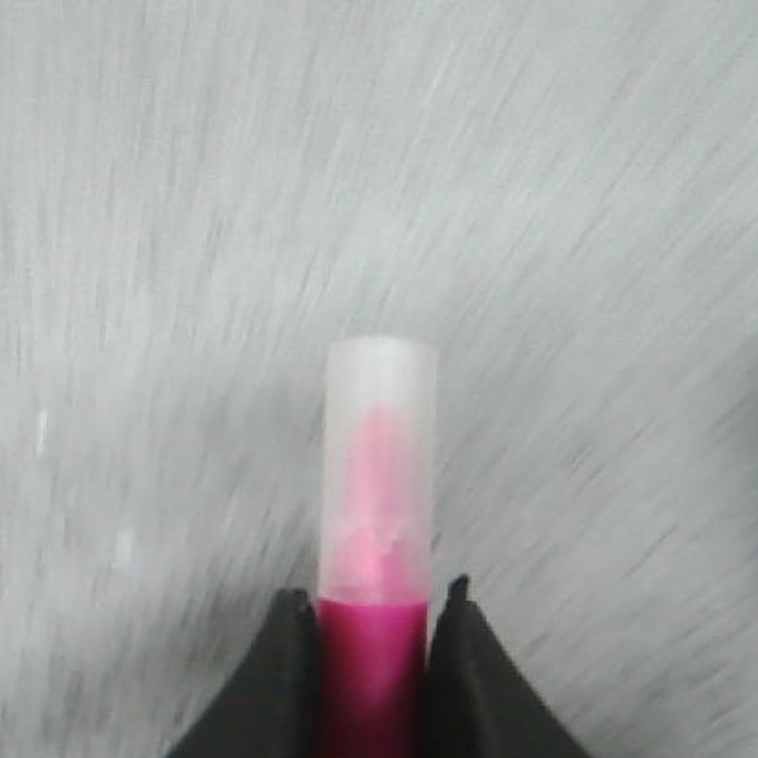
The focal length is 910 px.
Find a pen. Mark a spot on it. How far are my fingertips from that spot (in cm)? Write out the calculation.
Where the fingertips would meet: pixel (375, 666), depth ≈ 11.6 cm
Pen: pixel (374, 555), depth ≈ 10.7 cm
Forward = object depth − fingertip depth = 10.7 − 11.6 = -0.9 cm
Right of the fingertips ≈ 0.0 cm
Down from the fingertips ≈ -1.6 cm
Straight-line distance = √(forward² + right² + down²) = √((-0.9)² + 0.0² + (-1.6)²) = 1.8 cm
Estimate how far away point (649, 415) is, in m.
0.237
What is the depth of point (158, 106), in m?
0.267
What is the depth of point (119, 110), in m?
0.266
